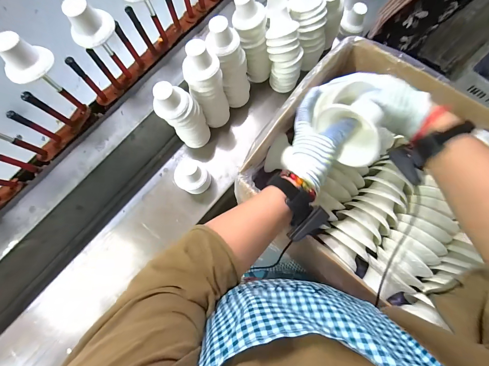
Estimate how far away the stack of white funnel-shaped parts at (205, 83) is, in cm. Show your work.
Opposite edges: (194, 38), (215, 128)
Real size: about 27.5 cm
Size in the image = sqrt((215 - 194)^2 + (128 - 38)^2) = 92 px
Focal length: about 240 px
Distance from the camera = focal length * real size / size in the image = 240 * 27.5 / 92 = 71.7 cm
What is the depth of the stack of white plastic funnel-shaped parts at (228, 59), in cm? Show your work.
Opposite edges: (213, 17), (246, 103)
Real size: about 28.6 cm
Size in the image = sqrt((246 - 213)^2 + (103 - 17)^2) = 92 px
Distance from the camera = focal length * real size / size in the image = 240 * 28.6 / 92 = 74.6 cm
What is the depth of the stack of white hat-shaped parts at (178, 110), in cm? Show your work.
Opposite edges: (154, 85), (208, 140)
Real size: about 23.3 cm
Size in the image = sqrt((208 - 154)^2 + (140 - 85)^2) = 77 px
Distance from the camera = focal length * real size / size in the image = 240 * 23.3 / 77 = 72.6 cm
